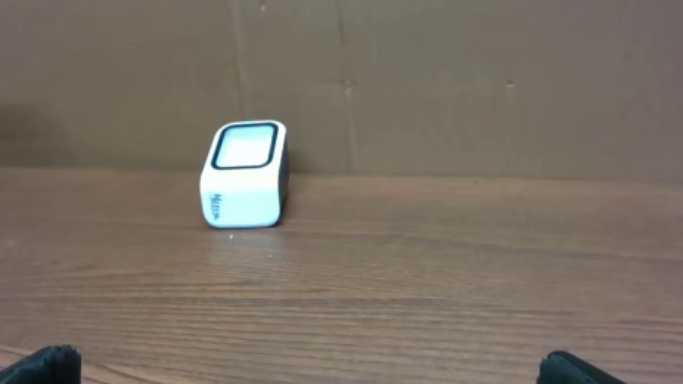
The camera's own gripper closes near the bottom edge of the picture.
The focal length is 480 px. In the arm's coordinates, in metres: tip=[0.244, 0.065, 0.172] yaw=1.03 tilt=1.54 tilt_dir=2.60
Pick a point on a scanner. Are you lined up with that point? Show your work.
Scanner: pixel (247, 175)
Where the gripper would land, going straight down: below the picture
Offset right in the picture ≈ -0.082 m
Offset up in the picture ≈ 0.411 m
Picture right, in the arm's axes = (cos(yaw), sin(yaw)) = (cos(1.03), sin(1.03)) = (0.515, 0.857)
Picture up, in the arm's axes = (-sin(yaw), cos(yaw)) = (-0.857, 0.515)
Move = offset right * picture right + offset up * picture up = -0.082 * (0.515, 0.857) + 0.411 * (-0.857, 0.515) = (-0.394, 0.141) m
Goal = tip + move = (0.244, 0.065) + (-0.394, 0.141) = (-0.150, 0.206) m
Distance to move = sqrt((-0.394)^2 + 0.141^2) = 0.418 m
Lined up (within 0.02 m)? 0.418 >= 0.02, so no
